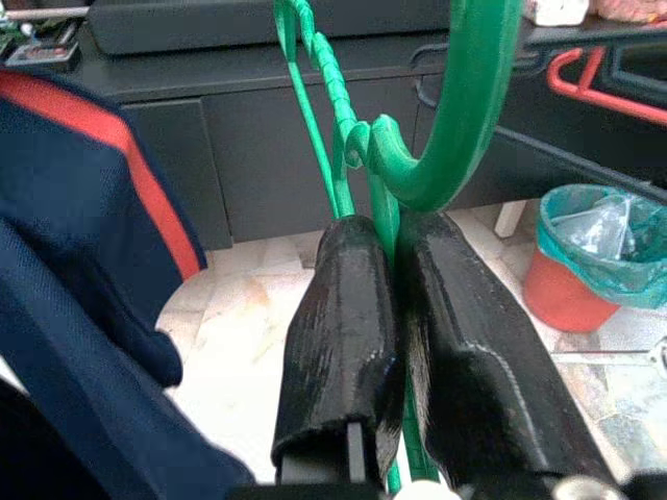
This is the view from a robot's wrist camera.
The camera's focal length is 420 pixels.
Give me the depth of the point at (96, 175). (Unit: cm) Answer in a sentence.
The depth is 16.1 cm.
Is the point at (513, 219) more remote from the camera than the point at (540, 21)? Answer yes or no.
yes
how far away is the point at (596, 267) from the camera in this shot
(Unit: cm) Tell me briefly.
Looks like 81.6 cm.
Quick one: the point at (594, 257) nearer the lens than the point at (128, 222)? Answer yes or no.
no
